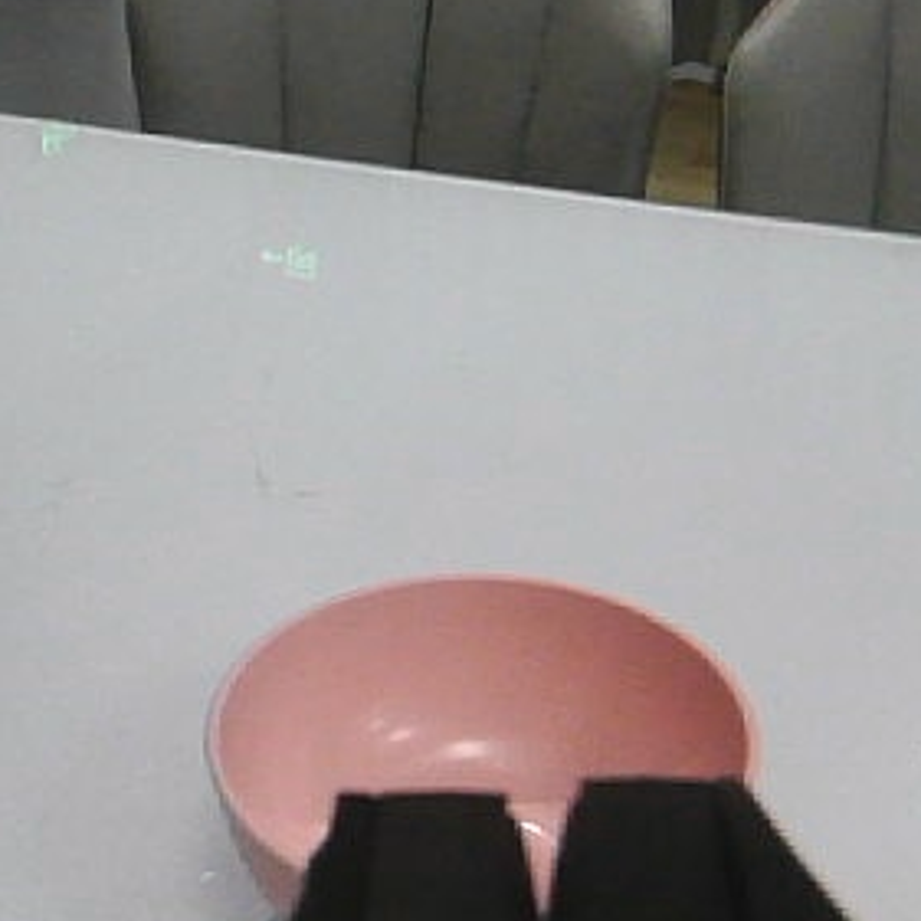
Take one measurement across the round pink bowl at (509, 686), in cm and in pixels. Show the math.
True size ~ 13.4 cm
Opposite edges: (208, 748), (751, 727)
Size in the image = sqrt((751 - 208)**2 + (748 - 727)**2) = 543 px
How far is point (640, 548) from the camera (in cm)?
58.3
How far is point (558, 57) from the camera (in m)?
1.267
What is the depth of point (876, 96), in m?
1.203
